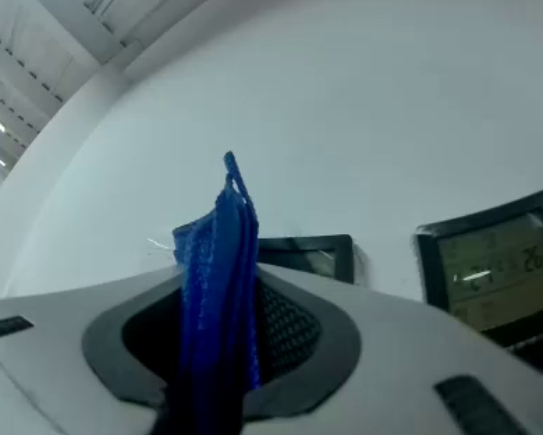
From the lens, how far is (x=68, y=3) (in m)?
0.555

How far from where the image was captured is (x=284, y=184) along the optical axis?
0.164 m

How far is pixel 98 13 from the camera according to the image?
75.8cm

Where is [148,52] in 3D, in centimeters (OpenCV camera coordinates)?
(-72.5, -95.8, 85.6)

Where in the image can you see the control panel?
(501,276)

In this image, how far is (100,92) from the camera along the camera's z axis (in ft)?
2.912

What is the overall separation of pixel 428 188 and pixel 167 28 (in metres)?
1.750

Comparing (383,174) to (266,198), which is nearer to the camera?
(383,174)

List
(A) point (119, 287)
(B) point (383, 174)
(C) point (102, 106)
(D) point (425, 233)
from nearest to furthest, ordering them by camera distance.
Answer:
(A) point (119, 287), (D) point (425, 233), (B) point (383, 174), (C) point (102, 106)

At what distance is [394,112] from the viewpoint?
5.55 inches

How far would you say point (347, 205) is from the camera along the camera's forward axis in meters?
0.132

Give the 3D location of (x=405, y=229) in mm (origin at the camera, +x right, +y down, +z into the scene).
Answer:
(73, 9, 110)

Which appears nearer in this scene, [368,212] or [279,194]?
[368,212]

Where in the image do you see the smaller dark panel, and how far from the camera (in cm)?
[313,257], 11.7 cm

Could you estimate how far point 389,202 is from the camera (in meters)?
0.119

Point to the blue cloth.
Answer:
[220, 283]

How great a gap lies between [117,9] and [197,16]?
34.51 inches

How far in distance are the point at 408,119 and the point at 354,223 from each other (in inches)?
3.53

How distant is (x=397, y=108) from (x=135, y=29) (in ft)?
6.111

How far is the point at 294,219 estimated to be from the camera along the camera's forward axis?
0.481 feet
